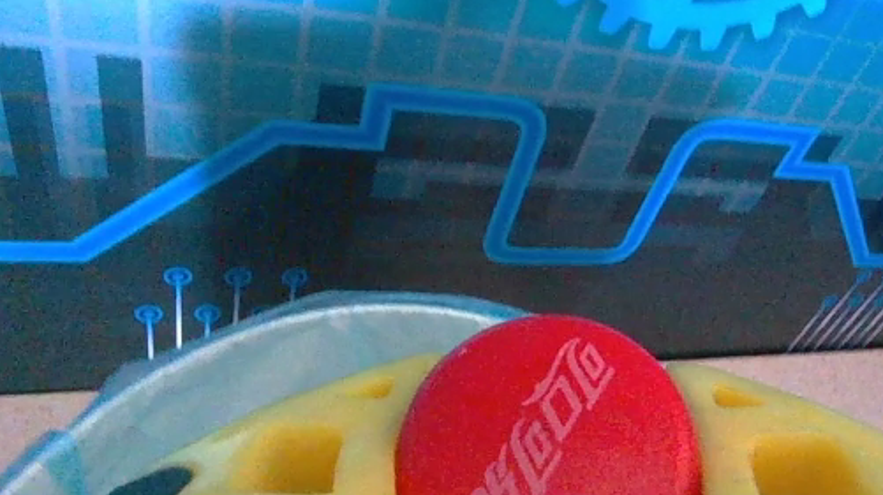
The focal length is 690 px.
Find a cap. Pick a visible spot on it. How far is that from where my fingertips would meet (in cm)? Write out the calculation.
Where the fingertips would meet: at (552, 402), depth ≈ 9.3 cm
Cap: at (547, 448), depth ≈ 6.7 cm
Forward = object depth - fingertip depth = 6.7 - 9.3 = -2.6 cm
Right of the fingertips ≈ -0.1 cm
Down from the fingertips ≈ -0.5 cm
Straight-line distance = sqrt(forward^2 + right^2 + down^2) = sqrt((-2.6)^2 + (-0.1)^2 + (-0.5)^2) = 2.6 cm
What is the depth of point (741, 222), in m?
0.570
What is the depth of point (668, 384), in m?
0.072
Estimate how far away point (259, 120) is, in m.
0.388
